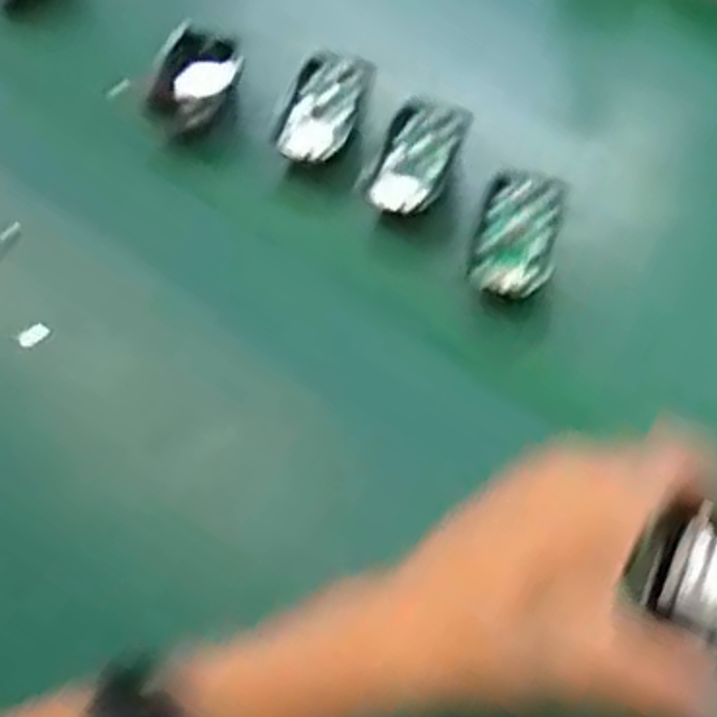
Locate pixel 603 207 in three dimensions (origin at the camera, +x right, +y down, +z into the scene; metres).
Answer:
(0.226, -0.139, 1.053)

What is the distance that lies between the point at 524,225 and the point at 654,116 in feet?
1.55

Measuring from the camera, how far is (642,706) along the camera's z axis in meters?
0.40

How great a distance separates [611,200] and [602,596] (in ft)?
2.32

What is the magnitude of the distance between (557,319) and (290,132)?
0.44m

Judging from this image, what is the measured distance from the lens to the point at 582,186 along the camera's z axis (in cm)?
103.8

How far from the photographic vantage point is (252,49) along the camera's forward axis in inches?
37.15

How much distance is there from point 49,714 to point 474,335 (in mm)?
330

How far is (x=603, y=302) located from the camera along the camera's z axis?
108.8cm

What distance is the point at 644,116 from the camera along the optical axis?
1.03 meters

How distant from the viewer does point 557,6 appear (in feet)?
3.28

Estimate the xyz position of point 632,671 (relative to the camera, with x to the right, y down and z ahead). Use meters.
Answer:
(0.097, 0.111, 0.402)

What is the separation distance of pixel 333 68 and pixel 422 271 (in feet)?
0.44

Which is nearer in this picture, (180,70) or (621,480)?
(621,480)

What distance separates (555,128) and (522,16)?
9.9 cm

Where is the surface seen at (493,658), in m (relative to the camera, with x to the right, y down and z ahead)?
(0.047, 0.102, 0.394)

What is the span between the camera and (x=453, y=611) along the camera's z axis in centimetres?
39.2

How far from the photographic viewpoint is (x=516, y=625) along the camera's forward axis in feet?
1.30

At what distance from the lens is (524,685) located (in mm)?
398
